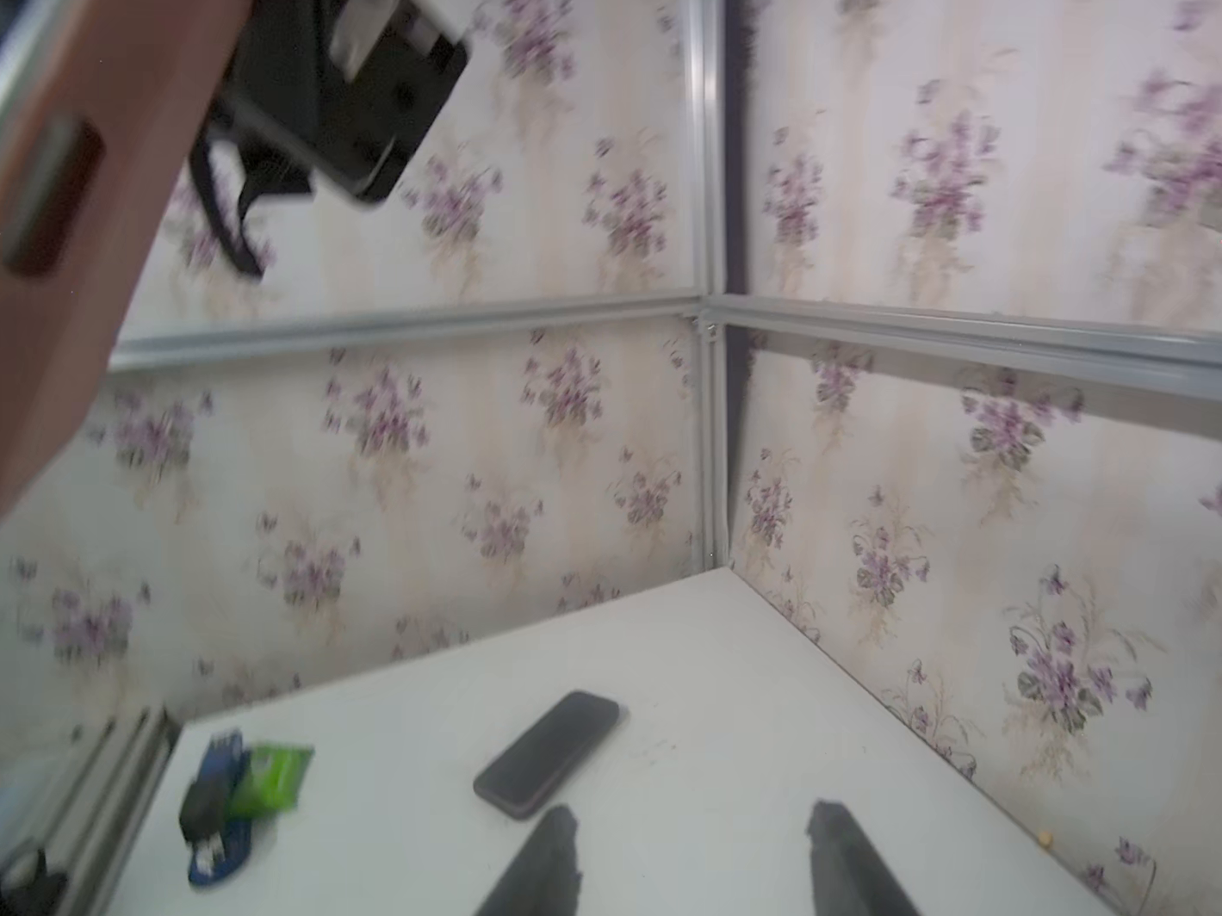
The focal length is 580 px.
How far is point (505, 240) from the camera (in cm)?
70.8
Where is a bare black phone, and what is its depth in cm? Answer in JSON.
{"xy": [548, 751], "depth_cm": 58.2}
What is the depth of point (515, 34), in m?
0.647
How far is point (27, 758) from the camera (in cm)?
63.6
